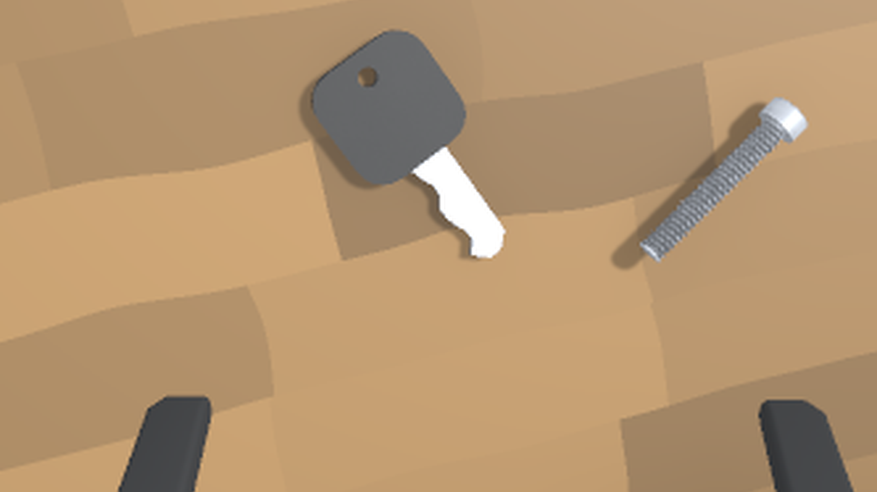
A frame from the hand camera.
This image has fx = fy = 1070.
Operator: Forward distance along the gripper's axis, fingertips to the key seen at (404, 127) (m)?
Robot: 0.089 m
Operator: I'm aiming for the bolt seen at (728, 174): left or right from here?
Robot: right
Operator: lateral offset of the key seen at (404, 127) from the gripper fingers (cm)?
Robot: 1.5 cm to the left
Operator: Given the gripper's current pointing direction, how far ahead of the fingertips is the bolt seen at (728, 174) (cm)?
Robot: 9.4 cm
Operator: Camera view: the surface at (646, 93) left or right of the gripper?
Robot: right
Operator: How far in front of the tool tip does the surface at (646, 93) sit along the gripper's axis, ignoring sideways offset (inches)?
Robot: 4.2 in
